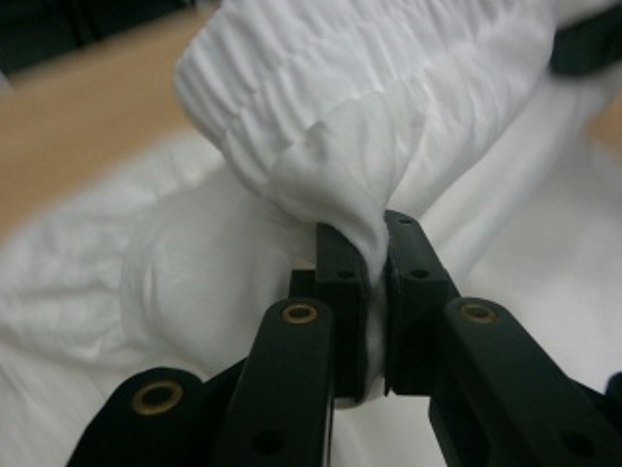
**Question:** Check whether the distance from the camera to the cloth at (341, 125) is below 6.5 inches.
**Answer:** Yes.

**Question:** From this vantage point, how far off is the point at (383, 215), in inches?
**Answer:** 4

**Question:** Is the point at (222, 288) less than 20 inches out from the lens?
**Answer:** Yes.

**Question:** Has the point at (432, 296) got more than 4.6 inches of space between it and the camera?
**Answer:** No.

